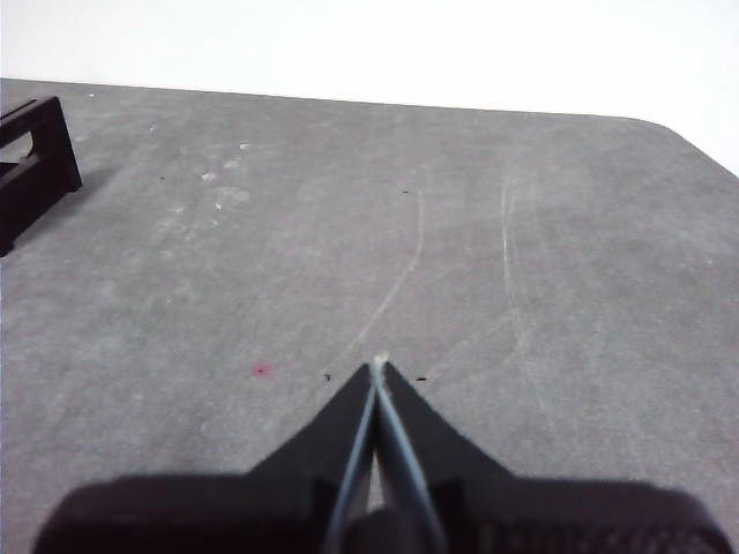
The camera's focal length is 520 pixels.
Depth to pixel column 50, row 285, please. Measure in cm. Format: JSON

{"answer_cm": 34.0}

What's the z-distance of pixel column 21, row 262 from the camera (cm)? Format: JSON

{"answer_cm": 35.9}

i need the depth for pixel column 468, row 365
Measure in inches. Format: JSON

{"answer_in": 12.0}

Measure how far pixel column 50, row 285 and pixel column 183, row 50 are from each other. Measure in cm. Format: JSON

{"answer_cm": 46.6}

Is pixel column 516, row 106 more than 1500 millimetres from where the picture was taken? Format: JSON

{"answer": false}

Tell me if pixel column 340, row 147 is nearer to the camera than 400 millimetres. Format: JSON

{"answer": false}

